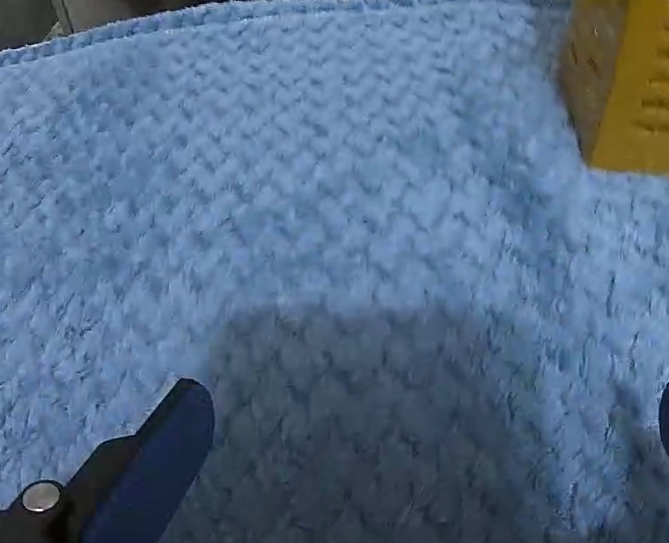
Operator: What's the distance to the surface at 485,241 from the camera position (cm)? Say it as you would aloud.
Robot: Seventeen centimetres.
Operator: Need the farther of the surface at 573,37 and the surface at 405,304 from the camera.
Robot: The surface at 573,37.
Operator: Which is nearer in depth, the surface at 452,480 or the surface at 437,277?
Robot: The surface at 452,480.
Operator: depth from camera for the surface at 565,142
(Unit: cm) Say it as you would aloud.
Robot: Twenty centimetres.
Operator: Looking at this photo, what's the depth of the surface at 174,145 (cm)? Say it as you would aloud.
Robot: Twenty-two centimetres.
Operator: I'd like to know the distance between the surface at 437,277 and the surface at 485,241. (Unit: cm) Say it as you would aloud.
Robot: Two centimetres.
